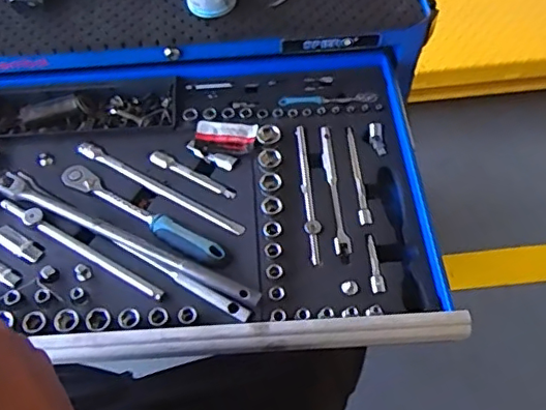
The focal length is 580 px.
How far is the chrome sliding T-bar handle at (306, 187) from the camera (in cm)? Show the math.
Edges: (295, 130), (320, 264)
True span ≈ 16.6 cm
Span in pixels = √((320 − 295)² + (264 − 130)²) = 136 px
Depth = focal length × true span / span in pixels = 580 × 16.6 / 136 = 70.8 cm
